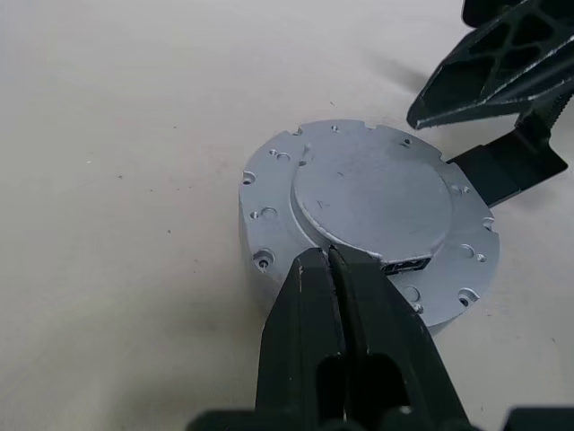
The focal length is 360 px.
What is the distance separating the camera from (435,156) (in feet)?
0.447

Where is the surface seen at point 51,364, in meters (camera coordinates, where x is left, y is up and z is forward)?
(0.072, -0.045, 0.107)

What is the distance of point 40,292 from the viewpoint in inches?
4.68

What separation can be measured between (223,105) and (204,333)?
12.3 centimetres

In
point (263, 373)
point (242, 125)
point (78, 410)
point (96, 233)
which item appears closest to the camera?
point (263, 373)

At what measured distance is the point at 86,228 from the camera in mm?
136

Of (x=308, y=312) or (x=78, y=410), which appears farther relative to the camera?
(x=78, y=410)

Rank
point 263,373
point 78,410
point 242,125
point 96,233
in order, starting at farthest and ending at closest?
point 242,125 → point 96,233 → point 78,410 → point 263,373

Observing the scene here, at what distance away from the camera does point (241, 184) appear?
0.417 feet

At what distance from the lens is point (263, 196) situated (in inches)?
4.89

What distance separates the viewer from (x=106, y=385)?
10.5 centimetres

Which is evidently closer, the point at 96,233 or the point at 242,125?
the point at 96,233

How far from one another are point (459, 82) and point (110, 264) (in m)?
0.140

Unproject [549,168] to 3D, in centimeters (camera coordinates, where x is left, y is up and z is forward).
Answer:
(-10.9, 2.0, 14.6)

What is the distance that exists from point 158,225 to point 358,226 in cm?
7.9

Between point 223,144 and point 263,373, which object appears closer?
point 263,373

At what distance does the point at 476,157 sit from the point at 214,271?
0.384ft

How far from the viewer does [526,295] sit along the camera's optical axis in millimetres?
146

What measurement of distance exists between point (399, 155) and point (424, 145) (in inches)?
0.55

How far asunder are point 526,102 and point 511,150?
0.050 meters

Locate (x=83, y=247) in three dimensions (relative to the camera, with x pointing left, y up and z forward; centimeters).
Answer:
(7.6, -1.1, 13.1)

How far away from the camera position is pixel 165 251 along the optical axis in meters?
0.135

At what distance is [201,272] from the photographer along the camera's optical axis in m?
0.134
